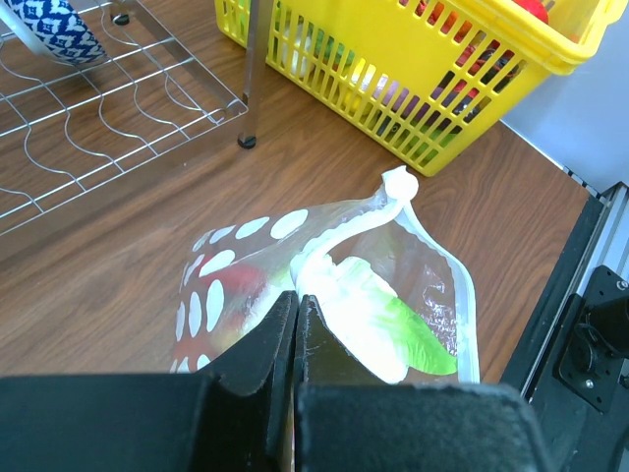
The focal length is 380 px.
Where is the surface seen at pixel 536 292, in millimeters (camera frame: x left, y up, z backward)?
(-282, -70, -497)

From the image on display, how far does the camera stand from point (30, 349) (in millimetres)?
326

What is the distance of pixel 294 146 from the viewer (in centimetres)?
50.1

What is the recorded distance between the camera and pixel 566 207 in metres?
0.589

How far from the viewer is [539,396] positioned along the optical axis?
1.401ft

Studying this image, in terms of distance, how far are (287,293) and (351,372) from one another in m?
0.067

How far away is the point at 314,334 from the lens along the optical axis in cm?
10.3

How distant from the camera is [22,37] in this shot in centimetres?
37.2

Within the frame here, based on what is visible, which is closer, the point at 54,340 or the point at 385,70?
the point at 54,340

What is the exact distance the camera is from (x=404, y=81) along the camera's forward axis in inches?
16.89

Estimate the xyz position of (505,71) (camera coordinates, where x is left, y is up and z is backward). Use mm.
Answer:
(-172, 157, -354)

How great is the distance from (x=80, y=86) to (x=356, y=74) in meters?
0.332

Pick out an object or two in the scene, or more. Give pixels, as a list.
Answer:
- thick clear zipper (462, 295)

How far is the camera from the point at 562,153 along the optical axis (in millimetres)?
669

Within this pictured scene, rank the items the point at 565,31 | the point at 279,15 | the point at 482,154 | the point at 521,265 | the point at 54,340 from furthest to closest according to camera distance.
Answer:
the point at 482,154, the point at 521,265, the point at 279,15, the point at 565,31, the point at 54,340

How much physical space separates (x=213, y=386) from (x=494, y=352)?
471mm

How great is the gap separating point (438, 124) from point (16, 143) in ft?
1.523
